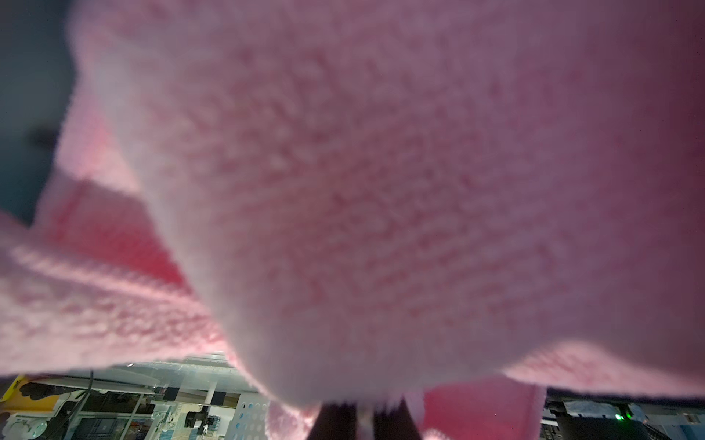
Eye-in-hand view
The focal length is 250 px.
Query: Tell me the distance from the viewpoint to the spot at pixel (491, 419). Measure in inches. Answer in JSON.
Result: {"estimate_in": 4.7}
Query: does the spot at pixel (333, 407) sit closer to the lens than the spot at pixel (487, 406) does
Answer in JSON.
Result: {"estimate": true}
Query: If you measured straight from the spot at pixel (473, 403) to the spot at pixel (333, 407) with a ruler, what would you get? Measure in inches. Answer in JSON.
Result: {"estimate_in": 3.4}
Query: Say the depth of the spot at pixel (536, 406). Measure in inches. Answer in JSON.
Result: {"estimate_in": 4.7}
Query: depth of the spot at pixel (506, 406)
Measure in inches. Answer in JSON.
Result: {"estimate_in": 4.7}
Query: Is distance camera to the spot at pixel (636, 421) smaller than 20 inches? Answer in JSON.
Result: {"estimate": true}
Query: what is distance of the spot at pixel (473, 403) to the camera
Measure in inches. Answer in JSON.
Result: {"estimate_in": 4.7}
